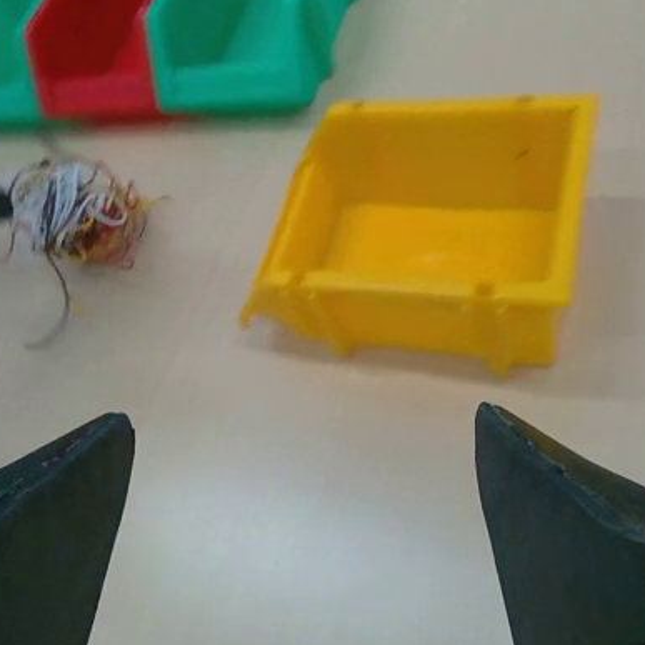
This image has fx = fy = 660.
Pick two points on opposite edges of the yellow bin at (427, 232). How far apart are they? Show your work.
Physical size: about 12.8 cm
Opposite edges: (402, 346), (431, 102)
Apparent size = sqrt((431 - 402)^2 + (346 - 102)^2) = 246 px
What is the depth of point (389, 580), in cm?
30.9
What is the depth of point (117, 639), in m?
0.34
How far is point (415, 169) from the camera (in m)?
0.38
